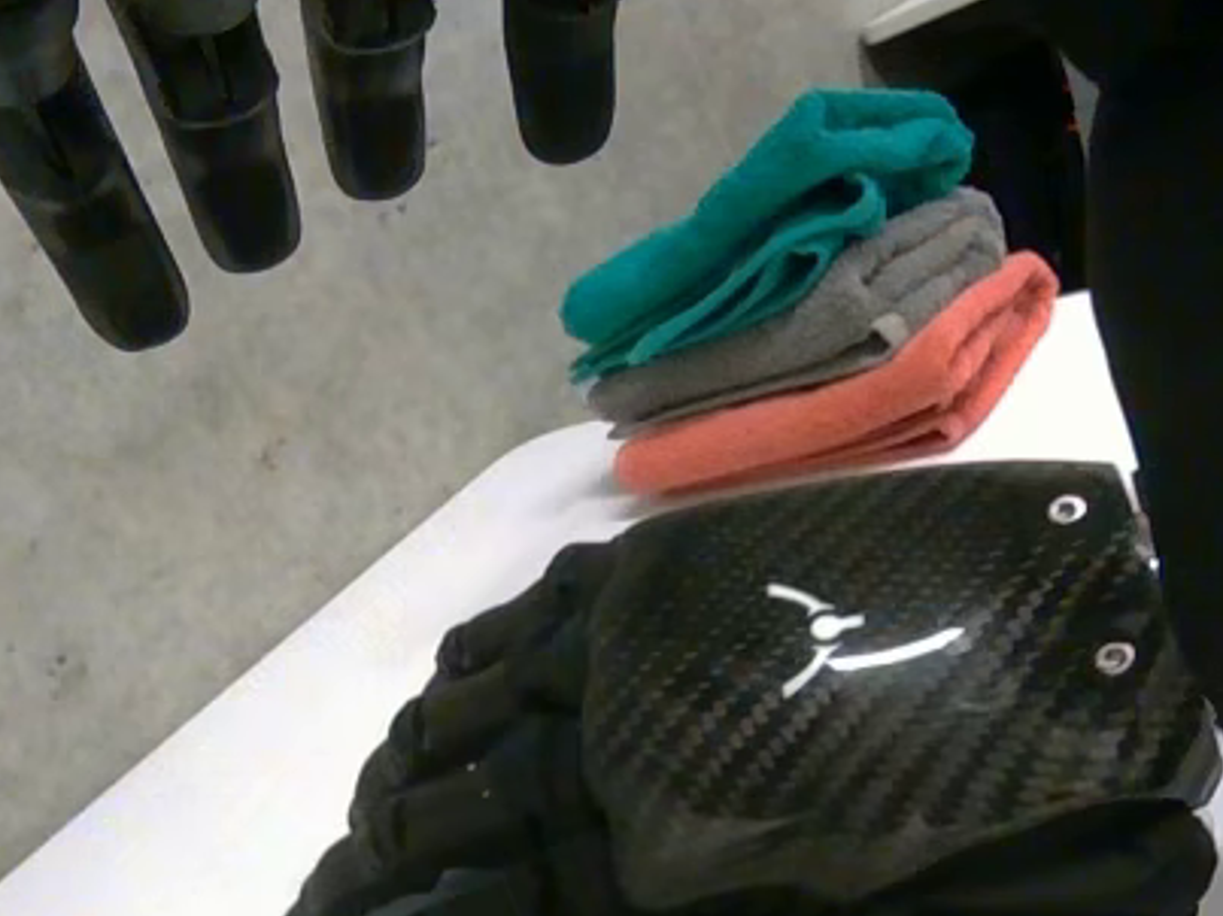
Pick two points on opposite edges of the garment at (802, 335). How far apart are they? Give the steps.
Real size: about 21.2 cm
Edges: (649, 420), (1000, 228)
Size in pixels = sqrt((1000 - 649)^2 + (420 - 228)^2) = 400 px
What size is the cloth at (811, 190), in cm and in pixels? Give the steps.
Real size: about 24.1 cm
Edges: (573, 365), (940, 96)
Size in pixels = sqrt((940 - 573)^2 + (365 - 96)^2) = 455 px
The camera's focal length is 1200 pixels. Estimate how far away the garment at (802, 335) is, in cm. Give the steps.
Distance = focal length * real size / size in pixels = 1200 * 21.2 / 400 = 63.6 cm
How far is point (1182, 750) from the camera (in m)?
0.16
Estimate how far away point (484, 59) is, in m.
1.02
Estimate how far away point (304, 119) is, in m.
0.86
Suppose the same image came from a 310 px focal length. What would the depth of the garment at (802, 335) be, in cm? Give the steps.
Distance = focal length * real size / size in pixels = 310 * 21.2 / 400 = 16.4 cm
